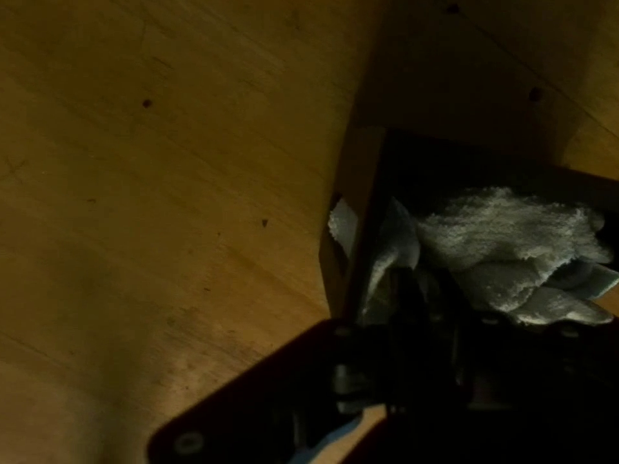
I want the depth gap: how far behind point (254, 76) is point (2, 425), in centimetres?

Point (2, 425) is 4 cm farther back.

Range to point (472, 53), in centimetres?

That's 27 cm.

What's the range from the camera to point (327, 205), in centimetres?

Maybe 28 cm.

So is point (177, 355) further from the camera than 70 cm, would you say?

no

